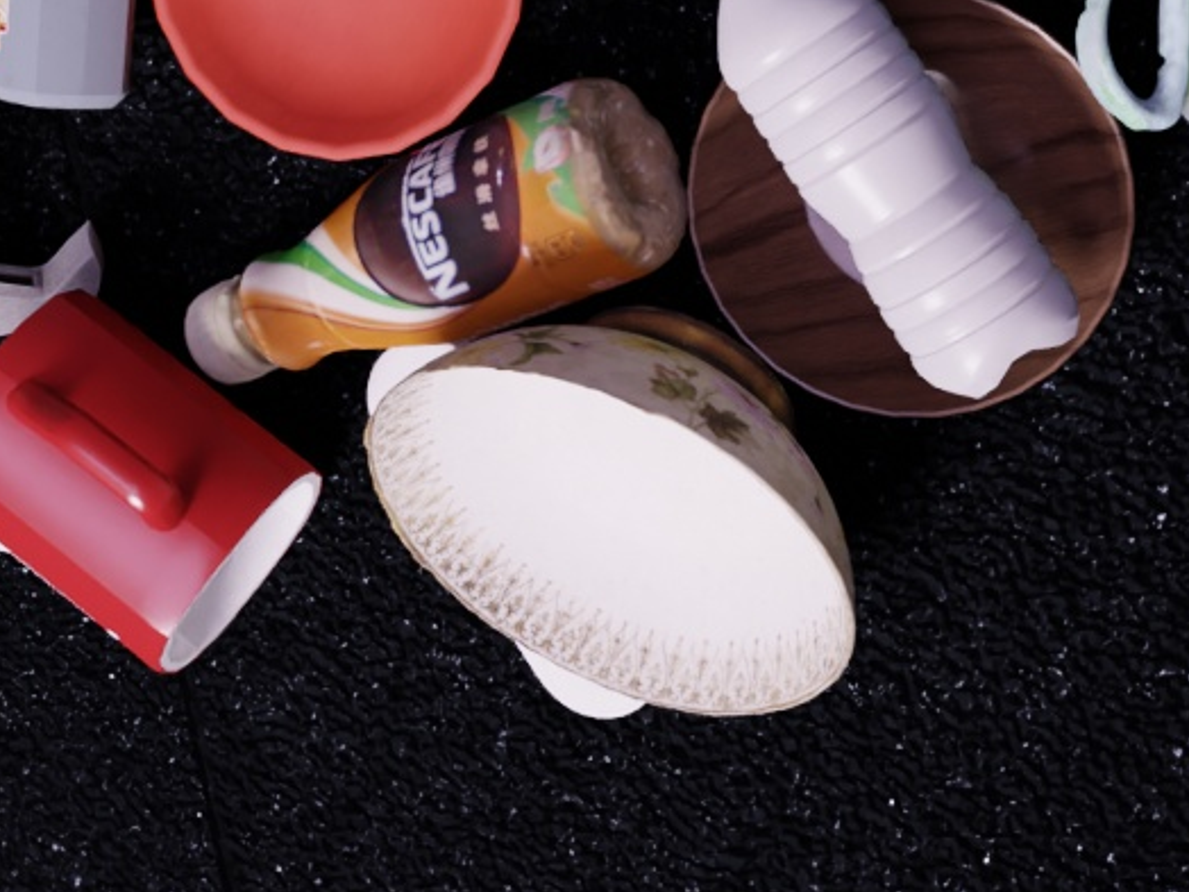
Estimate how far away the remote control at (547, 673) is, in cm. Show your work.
Opposite edges: (395, 347), (590, 719)
True size across the view ≈ 13.2 cm
Size in the image = √((590 − 395)² + (719 − 347)²) = 420 px
Focal length ≈ 2080 px
Distance from the camera = focal length × true size / size in the image = 2080 × 13.2 / 420 = 65.4 cm
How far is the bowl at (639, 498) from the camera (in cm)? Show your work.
Opposite edges: (427, 365), (836, 682)
True size across the view ≈ 14.8 cm
Size in the image = √((836 − 427)² + (682 − 365)²) = 517 px
Distance from the camera = focal length × true size / size in the image = 2080 × 14.8 / 517 = 59.5 cm
